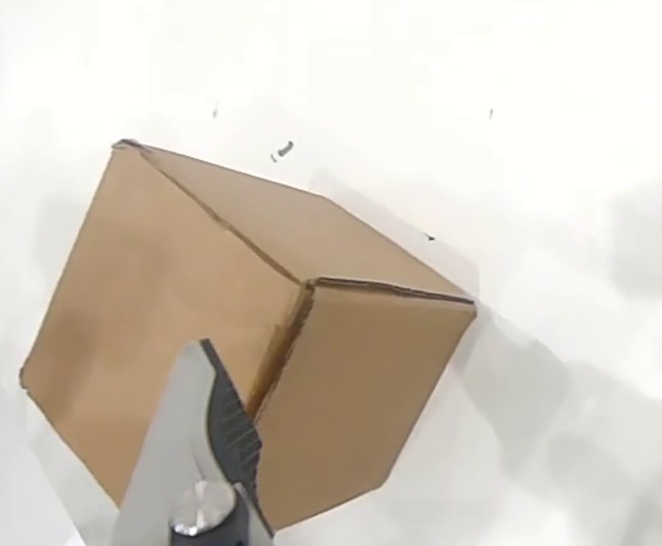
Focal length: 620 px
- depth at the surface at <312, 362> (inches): 5.7
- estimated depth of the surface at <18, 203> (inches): 14.3
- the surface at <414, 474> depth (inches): 8.2
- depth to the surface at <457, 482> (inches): 7.8
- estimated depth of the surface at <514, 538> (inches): 7.3
